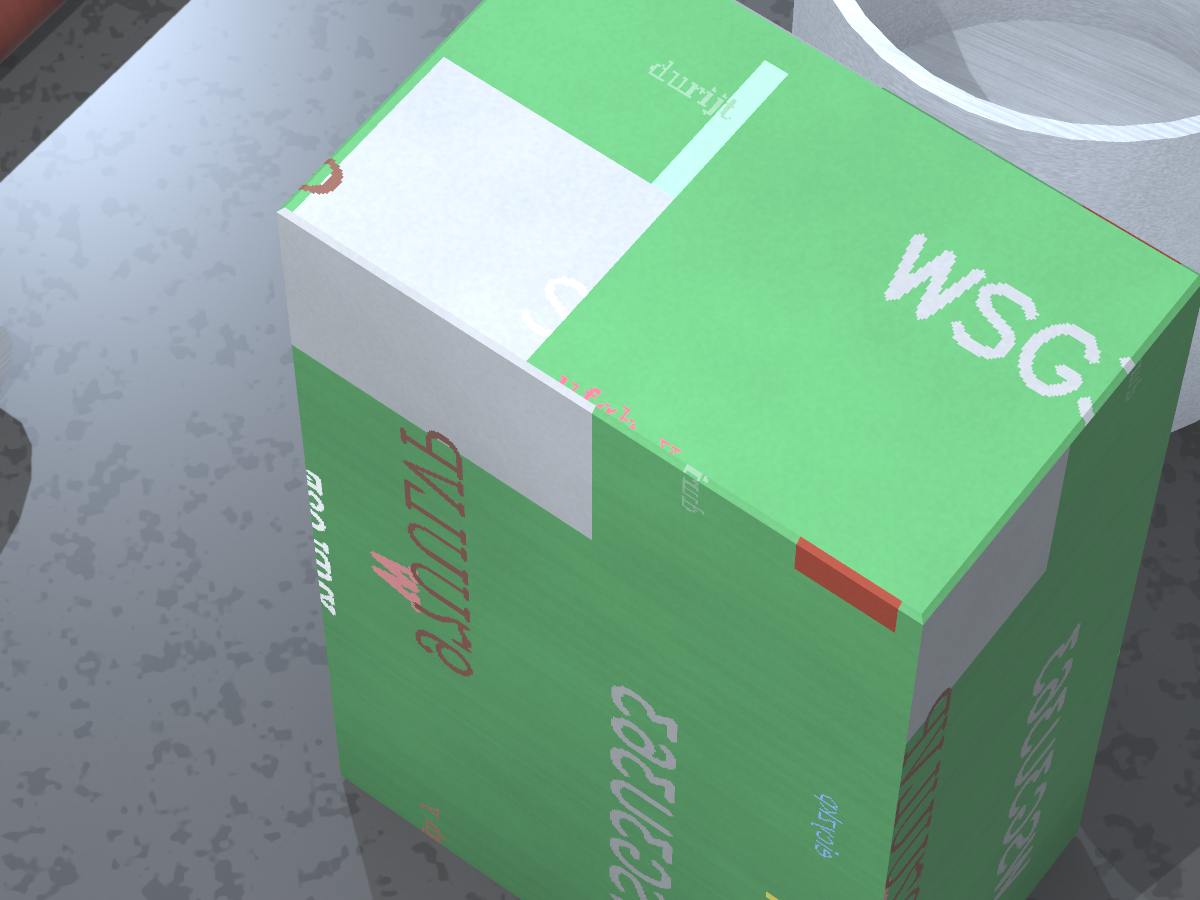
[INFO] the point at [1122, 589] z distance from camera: 56.3 centimetres
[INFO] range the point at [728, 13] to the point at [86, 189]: 20.8 centimetres
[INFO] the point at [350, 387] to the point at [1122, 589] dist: 11.4 centimetres
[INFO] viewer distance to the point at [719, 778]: 54.6 centimetres
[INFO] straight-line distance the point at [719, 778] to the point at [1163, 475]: 15.3 centimetres
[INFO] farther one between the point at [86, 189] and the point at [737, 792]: the point at [86, 189]
